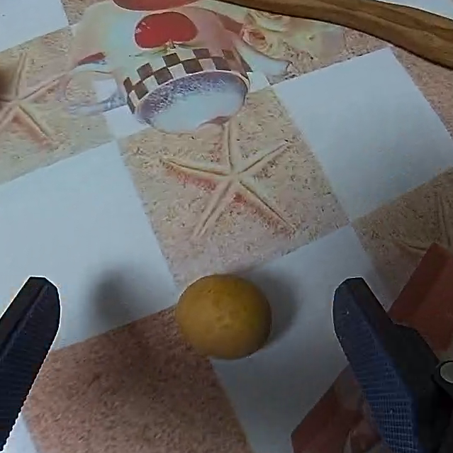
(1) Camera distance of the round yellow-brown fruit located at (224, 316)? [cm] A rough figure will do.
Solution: 12
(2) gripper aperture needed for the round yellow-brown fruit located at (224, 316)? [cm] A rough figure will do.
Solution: 3
